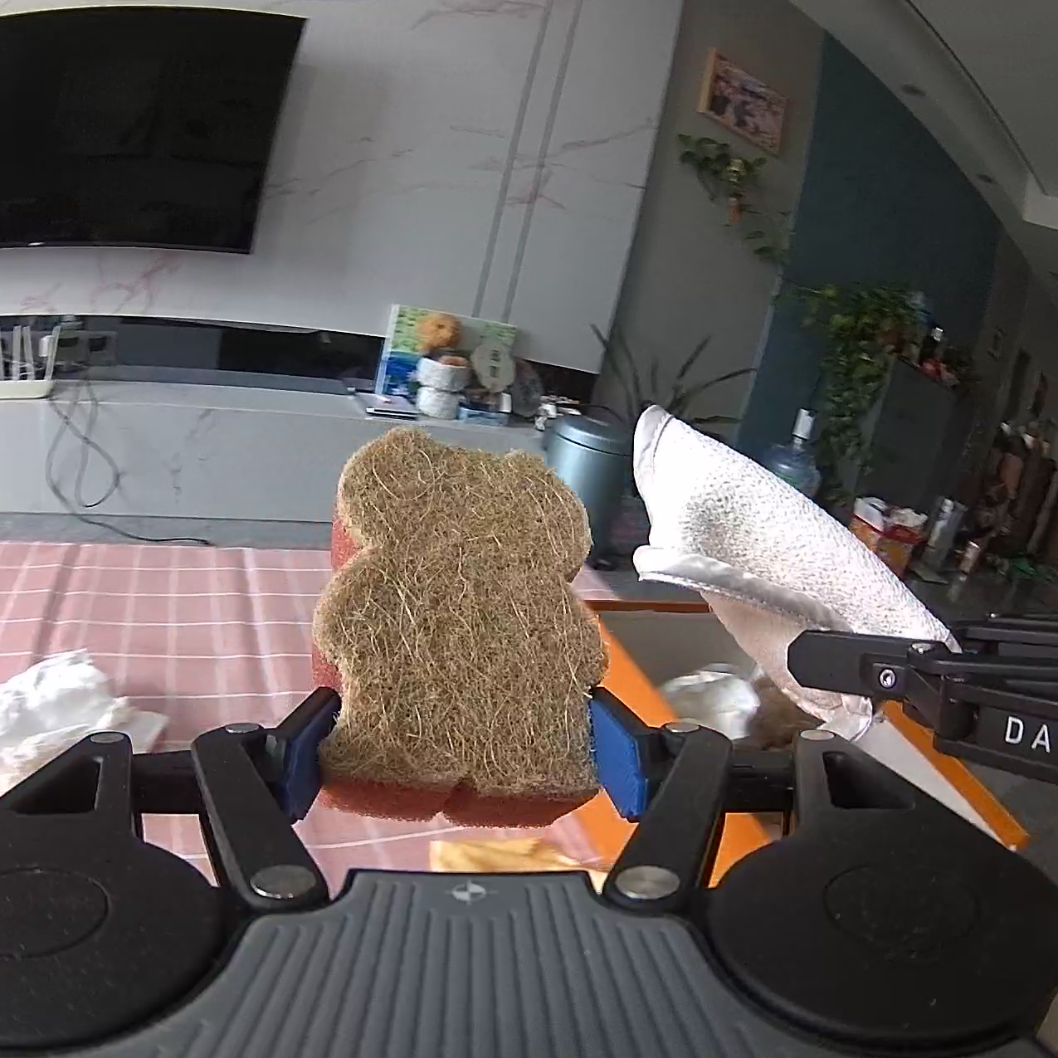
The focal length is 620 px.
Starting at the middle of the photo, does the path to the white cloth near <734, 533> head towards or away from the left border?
Away from.
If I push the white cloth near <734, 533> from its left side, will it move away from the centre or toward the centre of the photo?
Away from the centre.
